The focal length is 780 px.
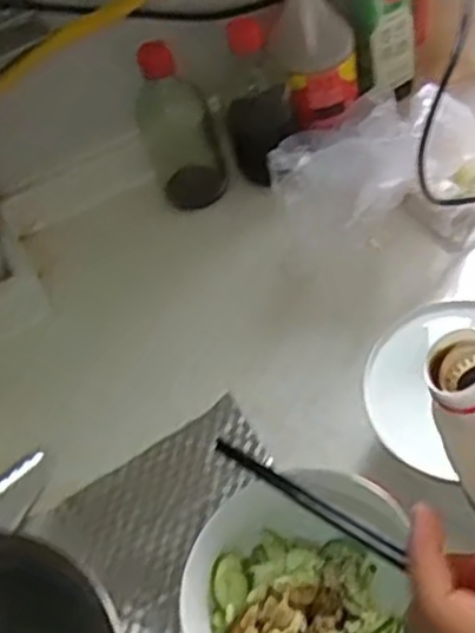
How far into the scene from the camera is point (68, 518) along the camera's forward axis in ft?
2.119

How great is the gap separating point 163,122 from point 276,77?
0.125 metres

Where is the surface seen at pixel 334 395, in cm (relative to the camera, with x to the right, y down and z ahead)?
(8.6, 6.8, 68.1)

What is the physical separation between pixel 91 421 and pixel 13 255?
0.191 metres

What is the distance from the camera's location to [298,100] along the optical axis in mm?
793

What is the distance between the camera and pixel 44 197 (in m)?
0.837

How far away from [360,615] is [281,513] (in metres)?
0.090

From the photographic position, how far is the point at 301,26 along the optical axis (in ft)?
2.487

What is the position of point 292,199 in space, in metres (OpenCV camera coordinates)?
(0.050, -0.104, 0.686)

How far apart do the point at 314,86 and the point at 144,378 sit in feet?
1.114

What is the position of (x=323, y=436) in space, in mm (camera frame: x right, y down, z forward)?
(74, 100, 662)

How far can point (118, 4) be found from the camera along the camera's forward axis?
70.8 cm

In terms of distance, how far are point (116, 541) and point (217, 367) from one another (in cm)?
20.6

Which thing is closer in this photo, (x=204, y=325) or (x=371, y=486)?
(x=371, y=486)

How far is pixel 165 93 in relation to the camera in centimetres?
75.1

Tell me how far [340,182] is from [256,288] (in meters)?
0.159

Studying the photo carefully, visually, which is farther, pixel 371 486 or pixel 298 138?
pixel 298 138

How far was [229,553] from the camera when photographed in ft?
1.838

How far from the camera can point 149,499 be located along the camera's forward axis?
2.135 ft

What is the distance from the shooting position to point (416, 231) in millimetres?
769
